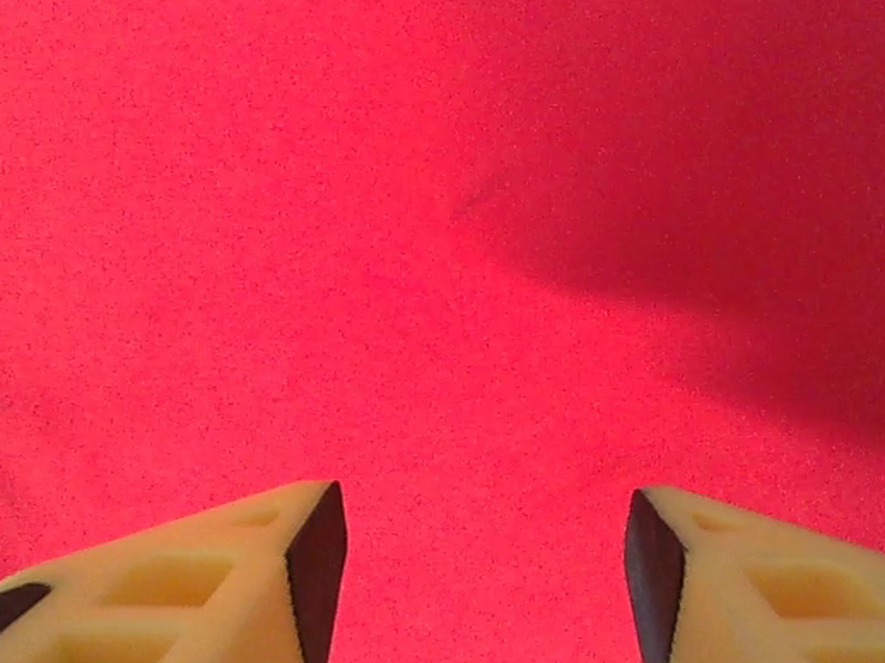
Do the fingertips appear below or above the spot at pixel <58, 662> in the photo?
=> above
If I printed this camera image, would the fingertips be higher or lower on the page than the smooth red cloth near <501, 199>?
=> lower
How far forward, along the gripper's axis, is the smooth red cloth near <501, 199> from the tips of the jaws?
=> ~6.3 cm
